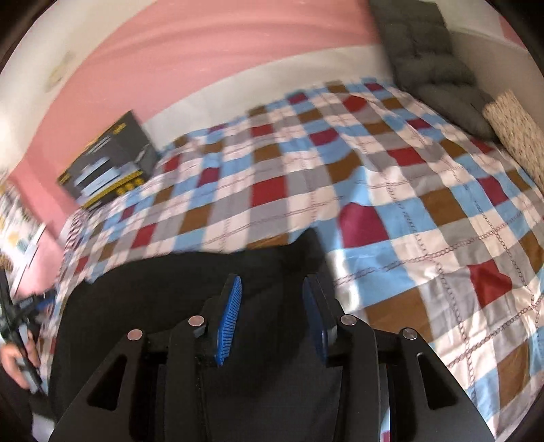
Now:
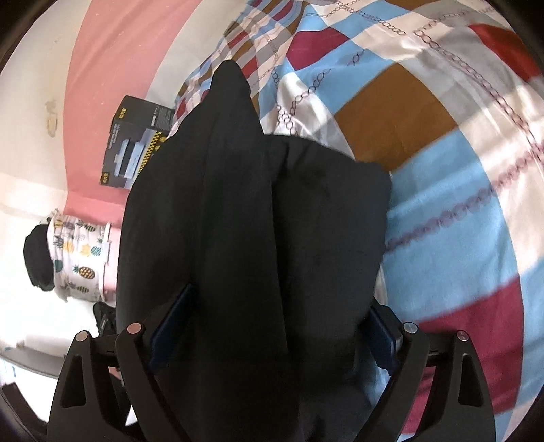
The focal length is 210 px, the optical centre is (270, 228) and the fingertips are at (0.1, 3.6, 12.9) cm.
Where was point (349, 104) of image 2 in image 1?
[376, 305]
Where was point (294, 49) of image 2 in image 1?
[345, 222]
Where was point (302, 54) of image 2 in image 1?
[349, 231]
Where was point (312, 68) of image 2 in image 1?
[356, 253]
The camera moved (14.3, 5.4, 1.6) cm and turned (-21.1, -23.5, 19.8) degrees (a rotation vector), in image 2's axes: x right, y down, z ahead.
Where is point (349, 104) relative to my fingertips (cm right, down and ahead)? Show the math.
In image 1: (376, 305)
Lens distortion: too large to triangulate
Estimated depth ≈ 12.7 cm
Right of the camera ≈ 5.8 cm
Down from the camera ≈ -9.1 cm
Offset = (right, down, depth) - fingertips = (5.8, -9.1, 12.7) - (0.1, 3.6, 12.9) = (5.7, -12.7, -0.2) cm
If I closed now, would that point be between the fingertips? no
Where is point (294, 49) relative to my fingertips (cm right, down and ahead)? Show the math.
In image 1: (345, 222)
Lens distortion: large, but it mostly cancels out here
Corrected for the turn = (345, 222) rotated by (21.1, 23.5, -19.8) degrees = (458, 68)
Disparity in x = 458 - 294 = 164 px
Pixels from centre = 458 - 270 = 188 px
Depth = (focal length * move right - pixels from centre * move ahead) / disparity = (210 * 14.3 - 188 * 1.6) / 164 = (3003 - 300.8) / 164 = 2702.2 / 164 = 16.5 cm
Right of the camera ≈ 2.7 cm
Down from the camera ≈ -19.4 cm
Offset = (right, down, depth) - fingertips = (2.7, -19.4, 16.5) - (0.1, 3.6, 12.9) = (2.6, -23.0, 3.6) cm
If I closed now, would that point be between the fingertips? no
